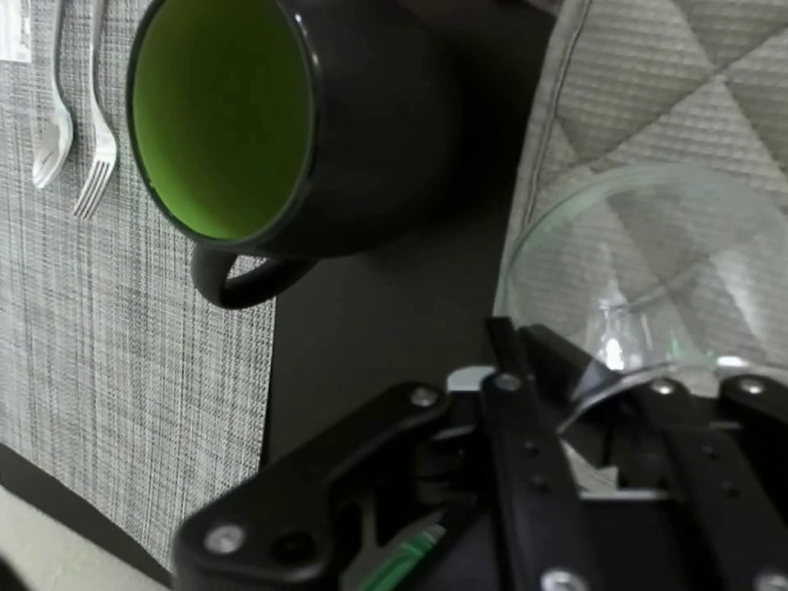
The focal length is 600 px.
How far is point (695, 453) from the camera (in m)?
0.098
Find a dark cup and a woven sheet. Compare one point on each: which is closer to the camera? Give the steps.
Dark cup: pixel (292, 93), depth ≈ 24.6 cm
Woven sheet: pixel (128, 368), depth ≈ 42.4 cm
Depths: 24.6 < 42.4
Closer to the camera: dark cup
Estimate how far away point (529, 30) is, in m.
0.240
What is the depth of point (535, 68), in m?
0.242
